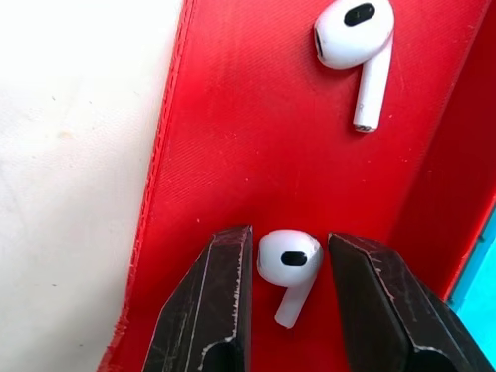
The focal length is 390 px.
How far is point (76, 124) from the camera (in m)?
0.096
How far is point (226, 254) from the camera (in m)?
0.079
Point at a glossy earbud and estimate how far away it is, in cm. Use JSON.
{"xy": [354, 29], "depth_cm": 8.3}
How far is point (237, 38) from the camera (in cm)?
9.1
